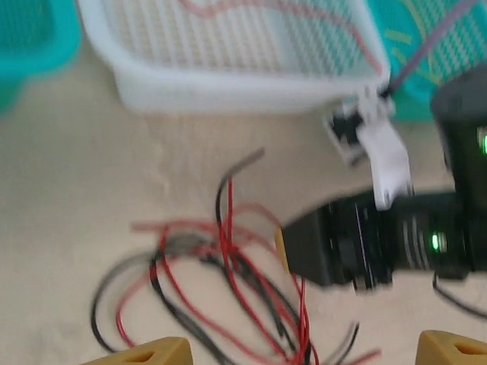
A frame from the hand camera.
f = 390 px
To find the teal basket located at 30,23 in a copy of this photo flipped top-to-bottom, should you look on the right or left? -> Left
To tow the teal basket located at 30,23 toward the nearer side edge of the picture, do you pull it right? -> No
